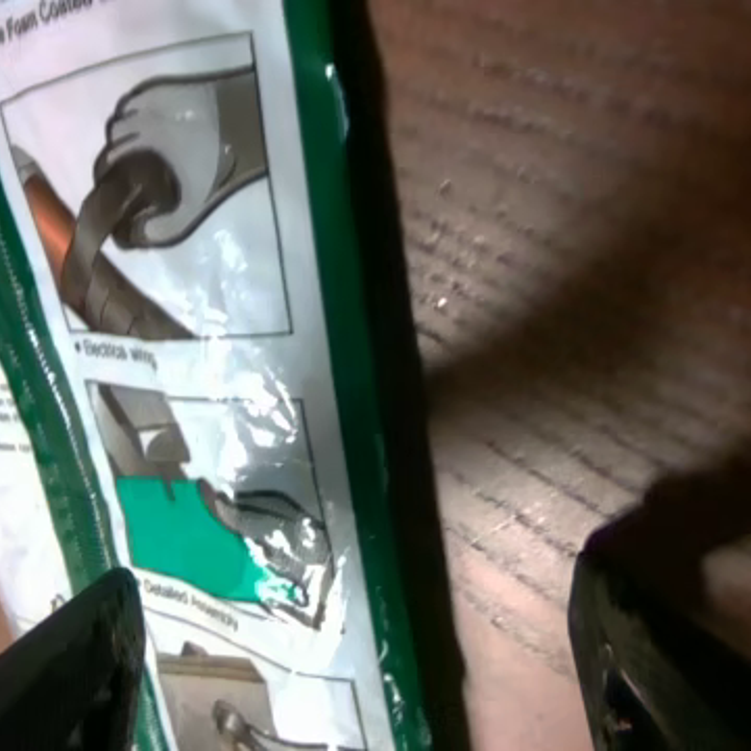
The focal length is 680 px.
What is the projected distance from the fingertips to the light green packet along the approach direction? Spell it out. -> three centimetres
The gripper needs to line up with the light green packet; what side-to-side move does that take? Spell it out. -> four centimetres left
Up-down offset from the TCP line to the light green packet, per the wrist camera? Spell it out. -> six centimetres up
